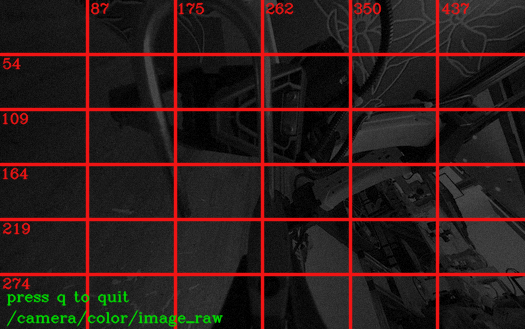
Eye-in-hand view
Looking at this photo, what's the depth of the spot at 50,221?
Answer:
22.9 centimeters
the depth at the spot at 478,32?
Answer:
50.2 centimeters
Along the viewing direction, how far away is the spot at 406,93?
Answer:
61.1 centimeters
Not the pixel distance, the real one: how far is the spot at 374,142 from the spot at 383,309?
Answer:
71.0 centimeters
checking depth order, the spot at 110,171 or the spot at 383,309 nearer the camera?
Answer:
the spot at 110,171
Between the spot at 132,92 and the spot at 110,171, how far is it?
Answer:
27.7 centimeters
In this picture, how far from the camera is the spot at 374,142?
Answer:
29.3 centimeters
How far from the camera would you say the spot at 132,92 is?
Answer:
10.3 centimeters
